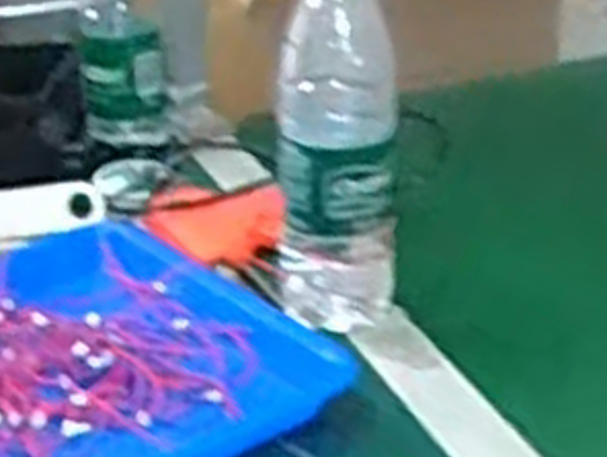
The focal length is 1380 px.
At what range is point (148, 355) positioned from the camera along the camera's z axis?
29.38 inches

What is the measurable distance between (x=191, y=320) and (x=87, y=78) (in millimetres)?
275

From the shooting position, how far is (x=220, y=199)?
2.928ft

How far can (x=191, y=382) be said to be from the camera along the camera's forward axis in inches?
28.61

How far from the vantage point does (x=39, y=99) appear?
0.983 metres

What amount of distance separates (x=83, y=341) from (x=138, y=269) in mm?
83

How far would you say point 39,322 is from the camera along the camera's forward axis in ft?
2.528

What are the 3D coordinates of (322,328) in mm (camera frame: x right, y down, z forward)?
(11, 57, 781)

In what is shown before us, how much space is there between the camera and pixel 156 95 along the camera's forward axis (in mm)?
1010

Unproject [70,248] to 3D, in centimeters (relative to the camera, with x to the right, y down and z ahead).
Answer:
(-14.3, 1.3, 83.7)

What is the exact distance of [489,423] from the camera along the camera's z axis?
688 mm

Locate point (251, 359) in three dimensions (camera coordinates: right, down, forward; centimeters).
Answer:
(-2.8, 7.1, 74.3)

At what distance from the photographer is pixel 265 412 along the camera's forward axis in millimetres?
701

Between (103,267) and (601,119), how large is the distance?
0.552m

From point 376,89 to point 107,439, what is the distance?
0.233 meters

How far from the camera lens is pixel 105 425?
0.696m

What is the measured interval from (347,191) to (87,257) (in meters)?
0.178
